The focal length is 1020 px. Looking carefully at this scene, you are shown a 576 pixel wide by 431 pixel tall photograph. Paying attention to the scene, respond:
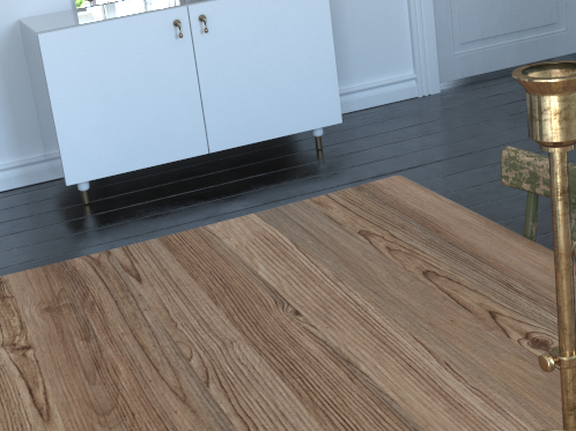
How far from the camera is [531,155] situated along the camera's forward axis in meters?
1.43

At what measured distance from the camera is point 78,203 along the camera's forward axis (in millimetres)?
4122

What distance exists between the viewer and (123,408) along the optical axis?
1.12 meters

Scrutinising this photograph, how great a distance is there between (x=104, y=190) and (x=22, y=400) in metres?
3.15

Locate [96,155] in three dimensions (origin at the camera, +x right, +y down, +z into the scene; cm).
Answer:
(-76, -24, 397)

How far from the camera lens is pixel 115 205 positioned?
13.3 feet

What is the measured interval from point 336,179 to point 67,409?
2.95 m

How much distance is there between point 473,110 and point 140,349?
12.1ft

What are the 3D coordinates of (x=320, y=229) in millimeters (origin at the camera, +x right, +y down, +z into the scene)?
(48, 20, 1552)

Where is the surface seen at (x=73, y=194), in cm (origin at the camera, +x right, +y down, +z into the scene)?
(-91, -9, 425)

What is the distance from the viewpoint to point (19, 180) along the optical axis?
4.42 meters

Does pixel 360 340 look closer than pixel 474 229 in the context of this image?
Yes

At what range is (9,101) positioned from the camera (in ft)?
14.2

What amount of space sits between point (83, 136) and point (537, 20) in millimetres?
2569

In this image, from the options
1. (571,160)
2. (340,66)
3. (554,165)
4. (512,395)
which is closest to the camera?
(554,165)

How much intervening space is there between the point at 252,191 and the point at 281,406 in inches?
116

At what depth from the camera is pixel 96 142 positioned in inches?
156

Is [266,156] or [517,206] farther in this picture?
[266,156]

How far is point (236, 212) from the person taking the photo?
3809mm

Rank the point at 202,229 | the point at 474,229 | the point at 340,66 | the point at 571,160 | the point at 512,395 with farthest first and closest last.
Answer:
the point at 340,66 → the point at 571,160 → the point at 202,229 → the point at 474,229 → the point at 512,395

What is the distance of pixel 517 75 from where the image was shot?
62cm

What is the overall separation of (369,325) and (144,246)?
1.54ft

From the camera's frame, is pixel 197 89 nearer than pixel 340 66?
Yes
